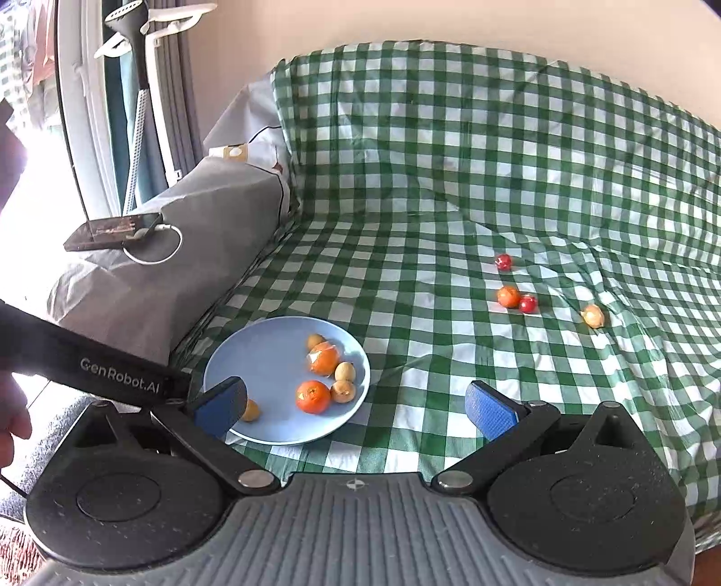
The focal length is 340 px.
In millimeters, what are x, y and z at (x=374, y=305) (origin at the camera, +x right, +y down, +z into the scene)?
(26, 5, 522)

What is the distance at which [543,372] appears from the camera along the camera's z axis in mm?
401

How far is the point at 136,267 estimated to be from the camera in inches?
13.99

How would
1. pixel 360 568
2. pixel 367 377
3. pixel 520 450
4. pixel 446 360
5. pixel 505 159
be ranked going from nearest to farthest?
pixel 360 568 → pixel 520 450 → pixel 367 377 → pixel 446 360 → pixel 505 159

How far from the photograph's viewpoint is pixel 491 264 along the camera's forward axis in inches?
23.84

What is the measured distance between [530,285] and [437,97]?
0.446 metres

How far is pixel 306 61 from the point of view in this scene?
2.157 feet

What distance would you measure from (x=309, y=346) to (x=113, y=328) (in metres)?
0.248

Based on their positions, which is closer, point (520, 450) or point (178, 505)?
point (178, 505)

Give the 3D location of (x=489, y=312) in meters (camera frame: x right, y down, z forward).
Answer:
(0.207, 0.015, 0.504)

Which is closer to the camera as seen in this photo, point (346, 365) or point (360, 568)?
point (360, 568)

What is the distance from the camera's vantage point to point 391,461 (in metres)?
0.316

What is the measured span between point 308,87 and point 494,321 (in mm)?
658

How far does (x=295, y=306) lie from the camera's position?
1.679ft

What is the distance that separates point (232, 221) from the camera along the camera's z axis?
52.2 centimetres

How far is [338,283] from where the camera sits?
57.0 cm

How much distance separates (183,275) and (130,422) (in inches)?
15.06

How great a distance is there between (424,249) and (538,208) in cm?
30.4

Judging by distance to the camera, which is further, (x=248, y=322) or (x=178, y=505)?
(x=248, y=322)

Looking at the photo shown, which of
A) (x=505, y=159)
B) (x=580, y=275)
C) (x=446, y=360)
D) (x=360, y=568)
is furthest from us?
(x=505, y=159)

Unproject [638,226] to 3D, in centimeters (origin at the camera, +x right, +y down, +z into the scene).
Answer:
(68.5, -18.5, 59.5)

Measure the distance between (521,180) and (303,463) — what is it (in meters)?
0.699

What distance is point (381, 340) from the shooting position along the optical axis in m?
0.462
